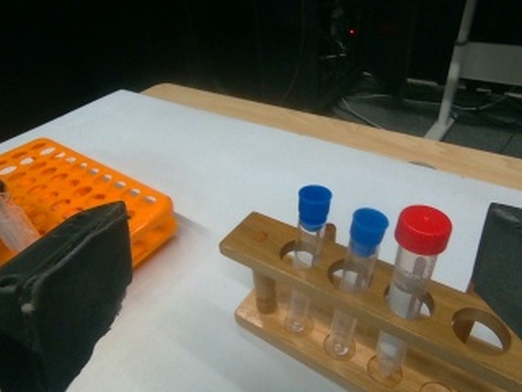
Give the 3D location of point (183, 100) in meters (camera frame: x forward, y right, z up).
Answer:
(0.657, -0.143, 0.177)

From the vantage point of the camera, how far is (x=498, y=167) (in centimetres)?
41.2

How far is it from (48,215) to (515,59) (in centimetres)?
169.3

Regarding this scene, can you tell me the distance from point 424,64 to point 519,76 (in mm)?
657

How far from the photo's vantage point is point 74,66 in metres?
1.205

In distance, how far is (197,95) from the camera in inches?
26.41

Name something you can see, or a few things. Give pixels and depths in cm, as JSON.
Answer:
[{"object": "wooden rack", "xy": [328, 301], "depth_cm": 17.7}]

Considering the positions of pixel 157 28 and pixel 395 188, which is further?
pixel 157 28

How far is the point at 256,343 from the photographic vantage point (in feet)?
0.815

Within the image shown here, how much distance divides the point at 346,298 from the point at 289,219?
0.176 meters

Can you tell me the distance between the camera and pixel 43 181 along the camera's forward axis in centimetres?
35.2

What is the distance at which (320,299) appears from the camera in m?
0.180

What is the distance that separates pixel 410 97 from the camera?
1977 millimetres

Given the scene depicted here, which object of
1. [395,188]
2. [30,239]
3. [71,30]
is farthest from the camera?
[71,30]

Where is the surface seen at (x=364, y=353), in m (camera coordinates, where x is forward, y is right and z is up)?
(0.220, 0.065, -0.098)

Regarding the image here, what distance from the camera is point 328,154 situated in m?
0.433

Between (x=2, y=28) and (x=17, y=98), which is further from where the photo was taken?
(x=17, y=98)

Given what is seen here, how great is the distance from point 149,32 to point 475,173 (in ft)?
4.701
